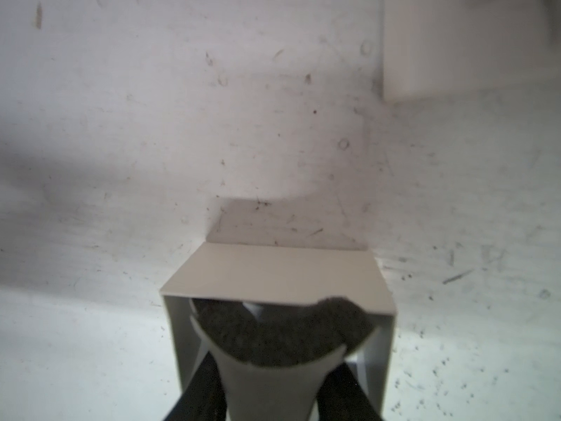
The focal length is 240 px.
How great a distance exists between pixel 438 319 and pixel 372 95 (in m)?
0.090

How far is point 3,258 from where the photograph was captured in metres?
0.123

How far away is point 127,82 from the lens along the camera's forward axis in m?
0.088

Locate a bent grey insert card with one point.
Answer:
(265, 382)

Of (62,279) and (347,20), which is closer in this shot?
(347,20)

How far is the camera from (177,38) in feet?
0.268

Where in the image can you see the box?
(277, 269)

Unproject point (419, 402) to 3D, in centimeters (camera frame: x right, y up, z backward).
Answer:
(6.7, -8.6, -11.8)

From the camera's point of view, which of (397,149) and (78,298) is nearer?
(397,149)

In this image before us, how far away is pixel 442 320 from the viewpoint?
4.05 inches

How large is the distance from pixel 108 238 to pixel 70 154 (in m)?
0.038

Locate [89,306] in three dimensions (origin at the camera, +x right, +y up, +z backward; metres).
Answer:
(-0.104, -0.048, -0.126)

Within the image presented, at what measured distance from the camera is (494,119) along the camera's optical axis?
0.259ft

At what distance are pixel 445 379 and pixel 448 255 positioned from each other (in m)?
0.060

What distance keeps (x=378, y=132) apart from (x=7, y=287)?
20.7 centimetres

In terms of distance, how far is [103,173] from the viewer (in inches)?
3.96

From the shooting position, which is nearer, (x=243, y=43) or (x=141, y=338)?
(x=243, y=43)

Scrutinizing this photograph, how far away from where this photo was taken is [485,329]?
0.334ft

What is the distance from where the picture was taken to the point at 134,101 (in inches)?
3.53
